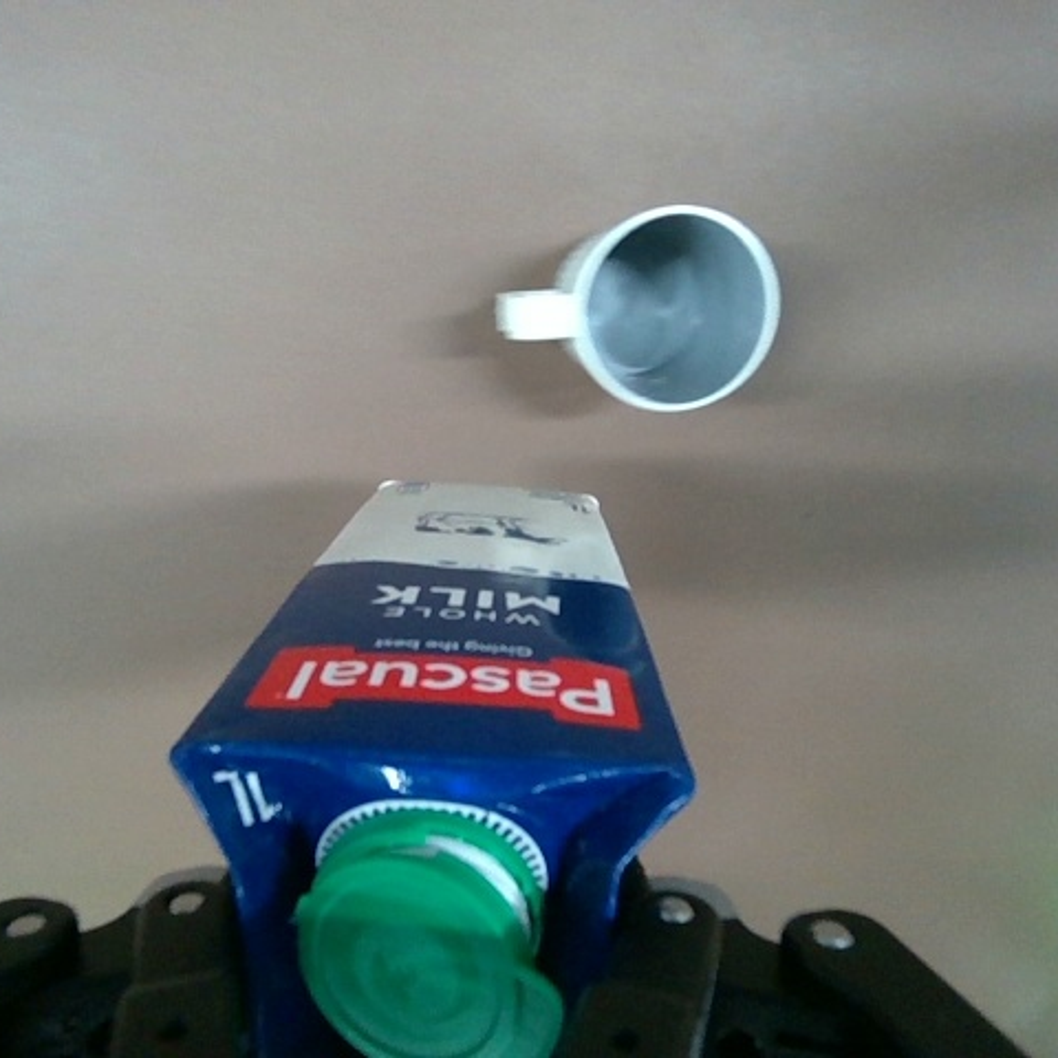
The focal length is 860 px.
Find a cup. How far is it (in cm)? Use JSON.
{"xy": [664, 307], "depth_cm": 44.2}
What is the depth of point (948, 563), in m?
0.495
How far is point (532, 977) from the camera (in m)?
0.102
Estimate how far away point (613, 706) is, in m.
0.122
